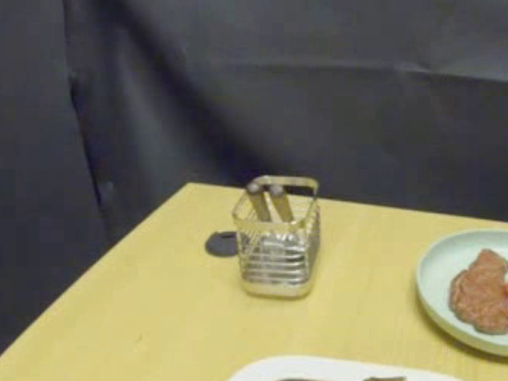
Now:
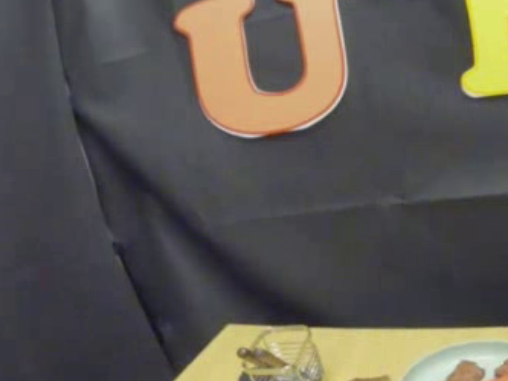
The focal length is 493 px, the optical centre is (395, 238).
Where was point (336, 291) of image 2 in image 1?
[320, 166]
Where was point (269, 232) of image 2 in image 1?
[258, 87]
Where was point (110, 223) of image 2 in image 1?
[70, 61]
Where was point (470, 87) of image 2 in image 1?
out of view
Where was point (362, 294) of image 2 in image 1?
[349, 173]
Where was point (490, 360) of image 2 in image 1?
out of view
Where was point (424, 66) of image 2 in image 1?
out of view
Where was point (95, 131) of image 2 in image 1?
out of view
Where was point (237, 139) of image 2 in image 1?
out of view
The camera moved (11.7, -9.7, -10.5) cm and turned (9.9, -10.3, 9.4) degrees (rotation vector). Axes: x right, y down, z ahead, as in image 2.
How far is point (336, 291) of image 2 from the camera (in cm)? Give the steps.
Same point in image 1: (320, 166)
Lens distortion: too large to triangulate
Depth ≈ 87.5 cm
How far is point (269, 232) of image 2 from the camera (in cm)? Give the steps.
Same point in image 1: (258, 87)
Lens distortion: too large to triangulate
Depth ≈ 85.3 cm
